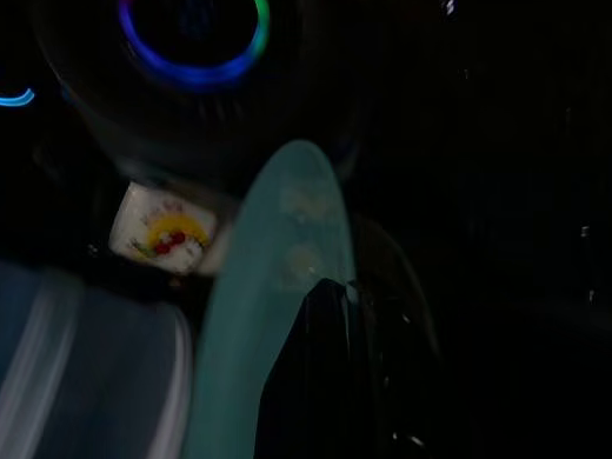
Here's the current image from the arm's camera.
Which object lies further away from the lens, the spot at (266, 334) or the spot at (126, 146)?

The spot at (126, 146).

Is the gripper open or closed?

Can't tell, too dark

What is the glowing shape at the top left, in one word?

Ring

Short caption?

Teal oval object in a dark scene

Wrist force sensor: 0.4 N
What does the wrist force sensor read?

The wrist force sensor reads 0.4 N.

